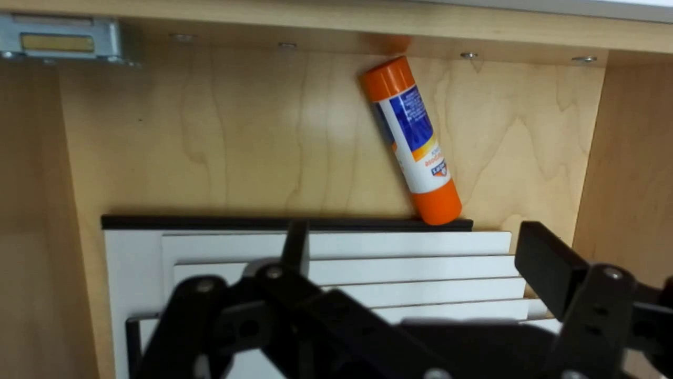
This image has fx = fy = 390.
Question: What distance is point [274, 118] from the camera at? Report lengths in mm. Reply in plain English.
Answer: I'd estimate 227 mm.

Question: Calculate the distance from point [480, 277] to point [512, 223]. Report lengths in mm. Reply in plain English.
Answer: Close to 46 mm.

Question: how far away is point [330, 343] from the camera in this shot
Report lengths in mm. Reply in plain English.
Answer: That's 85 mm.

